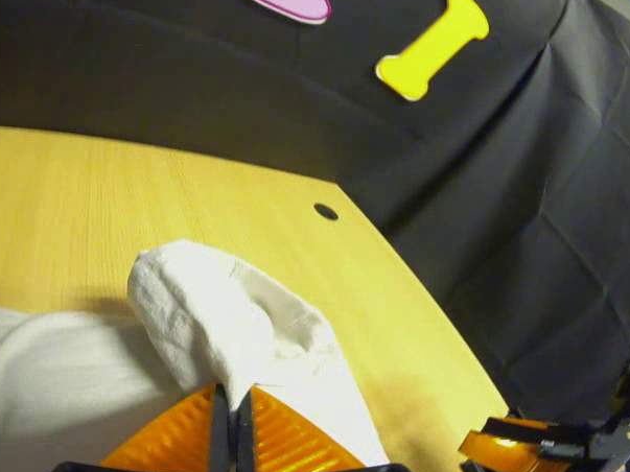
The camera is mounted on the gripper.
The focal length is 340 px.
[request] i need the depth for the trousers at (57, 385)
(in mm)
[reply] Roughly 131 mm
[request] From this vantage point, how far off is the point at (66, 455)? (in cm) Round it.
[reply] Roughly 10 cm
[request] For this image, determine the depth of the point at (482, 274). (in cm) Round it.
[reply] Roughly 82 cm
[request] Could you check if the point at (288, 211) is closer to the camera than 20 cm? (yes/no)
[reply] No
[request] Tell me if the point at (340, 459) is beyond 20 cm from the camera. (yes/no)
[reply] No
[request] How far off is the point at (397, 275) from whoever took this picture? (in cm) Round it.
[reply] Roughly 63 cm
